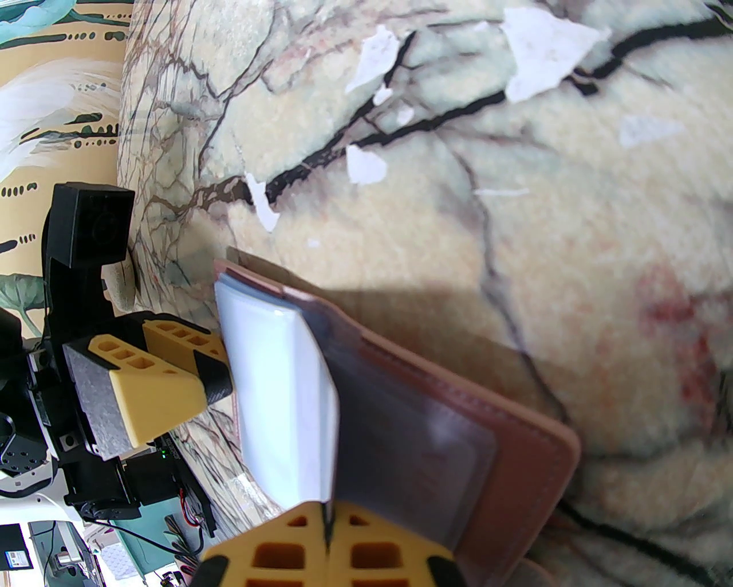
From the camera, how far is point (x=216, y=223) in metres? Roughly is fine. 0.18
Which object has the greater depth, point (x=383, y=243) or point (x=294, y=414)? point (x=294, y=414)
From this vantage point, how far off is point (x=196, y=352) in metres? Roughly is fine. 0.17
Does point (x=409, y=474) fall at a range of less than 0.2 m from the camera? Answer yes or no. yes
